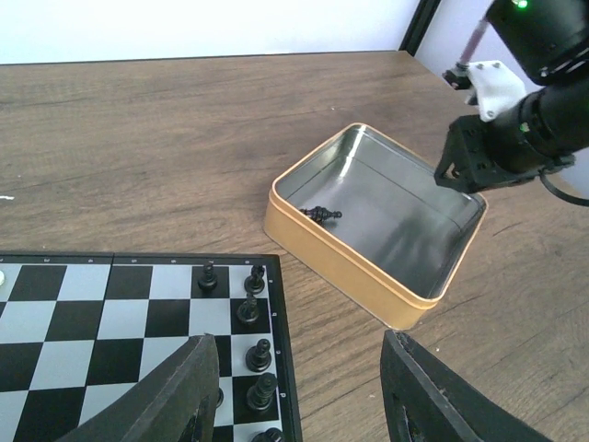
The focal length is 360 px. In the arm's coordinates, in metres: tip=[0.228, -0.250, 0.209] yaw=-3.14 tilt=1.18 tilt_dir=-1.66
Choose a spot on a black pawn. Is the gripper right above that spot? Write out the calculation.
Black pawn: pixel (259, 358)
Spot straight below the gripper: below the image
Gap right in the image ≈ 0.008 m
Gap up in the image ≈ 0.066 m
Image right, in the arm's axes = (cos(yaw), sin(yaw)) = (cos(-3.14), sin(-3.14)) = (-1.000, -0.002)
Image up, in the arm's axes = (-sin(yaw), cos(yaw)) = (0.002, -1.000)
Move = gap right × image right + gap up × image up = 0.008 × (-1.000, -0.002) + 0.066 × (0.002, -1.000) = (-0.008, -0.066) m
New position = tip + move = (0.228, -0.250) + (-0.008, -0.066) = (0.220, -0.316) m
Distance to move = √((-0.008)² + (-0.066)²) = 0.066 m
Lined up (within 0.02 m)? 0.066 ≥ 0.02, so no
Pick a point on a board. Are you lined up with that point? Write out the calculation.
Board: pixel (90, 321)
Spot straight below the gripper: below the image
Gap right in the image ≈ -0.116 m
Gap up in the image ≈ 0.085 m
Image right, in the arm's axes = (cos(yaw), sin(yaw)) = (cos(-3.14), sin(-3.14)) = (-1.000, -0.002)
Image up, in the arm's axes = (-sin(yaw), cos(yaw)) = (0.002, -1.000)
Move = gap right × image right + gap up × image up = -0.116 × (-1.000, -0.002) + 0.085 × (0.002, -1.000) = (0.116, -0.085) m
New position = tip + move = (0.228, -0.250) + (0.116, -0.085) = (0.344, -0.335) m
Distance to move = √(0.116² + (-0.085)²) = 0.144 m
Lined up (within 0.02 m)? 0.144 ≥ 0.02, so no
